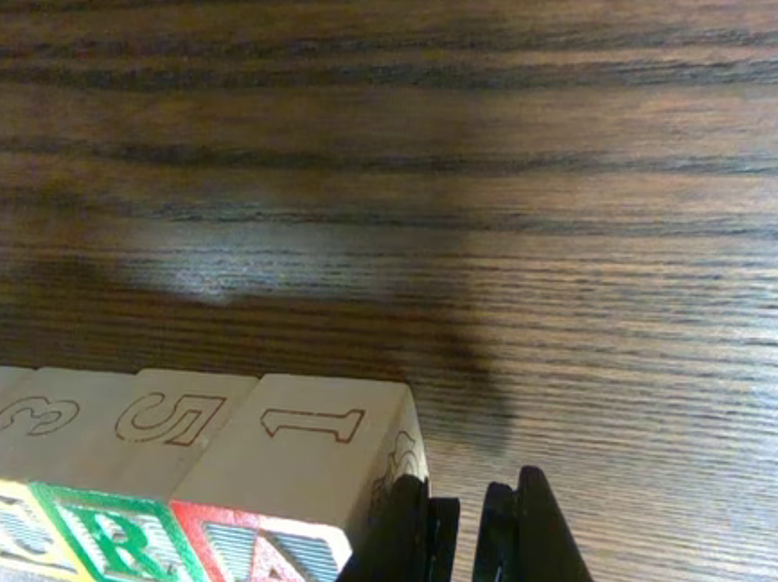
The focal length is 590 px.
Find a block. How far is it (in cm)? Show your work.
Pixel: (318, 440)
Opposite edges: (210, 579), (384, 383)
Size in pixels = √((384 − 210)² + (579 − 383)²) = 262 px
Physical size ≈ 4.3 cm
Distance = focal length × physical size ÷ size in pixels = 590 × 4.3 ÷ 262 = 9.7 cm
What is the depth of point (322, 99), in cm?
8.0
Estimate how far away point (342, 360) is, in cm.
10.5
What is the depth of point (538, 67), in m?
0.070
